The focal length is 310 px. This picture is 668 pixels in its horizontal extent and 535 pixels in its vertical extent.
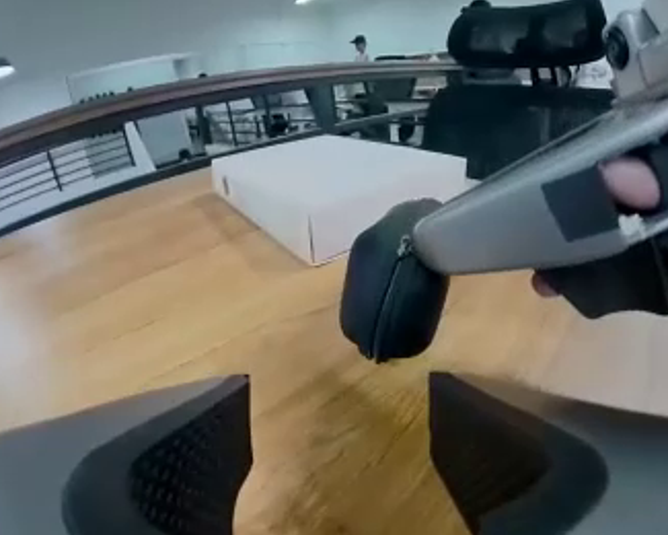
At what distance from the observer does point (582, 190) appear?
0.220 ft

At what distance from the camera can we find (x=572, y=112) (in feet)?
1.530

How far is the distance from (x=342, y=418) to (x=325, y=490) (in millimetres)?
39

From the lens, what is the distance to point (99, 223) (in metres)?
0.471

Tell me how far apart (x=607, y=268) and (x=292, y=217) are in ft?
0.785

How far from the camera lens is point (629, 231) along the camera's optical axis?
64 millimetres

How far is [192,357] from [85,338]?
114 mm

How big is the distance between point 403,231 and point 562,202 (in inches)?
2.75

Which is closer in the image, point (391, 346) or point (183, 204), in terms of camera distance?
point (391, 346)

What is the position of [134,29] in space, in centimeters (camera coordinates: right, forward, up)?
(-310.6, 345.0, 352.6)

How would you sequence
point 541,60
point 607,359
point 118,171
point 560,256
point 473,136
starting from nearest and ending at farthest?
point 560,256 → point 607,359 → point 541,60 → point 473,136 → point 118,171

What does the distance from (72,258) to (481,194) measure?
0.492 m

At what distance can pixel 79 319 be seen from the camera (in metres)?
0.248

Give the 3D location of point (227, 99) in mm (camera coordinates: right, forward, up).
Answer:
(-314, 794, 479)

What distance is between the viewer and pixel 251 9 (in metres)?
4.214

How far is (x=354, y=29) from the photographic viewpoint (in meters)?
4.305

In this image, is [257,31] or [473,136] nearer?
[473,136]

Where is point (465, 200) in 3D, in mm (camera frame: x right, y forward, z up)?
(46, 102, 23)

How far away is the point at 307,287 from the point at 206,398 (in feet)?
0.640

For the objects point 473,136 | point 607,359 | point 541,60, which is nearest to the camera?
point 607,359

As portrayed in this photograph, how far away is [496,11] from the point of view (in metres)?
0.481

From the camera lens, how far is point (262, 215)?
1.144ft

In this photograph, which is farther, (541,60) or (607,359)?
(541,60)
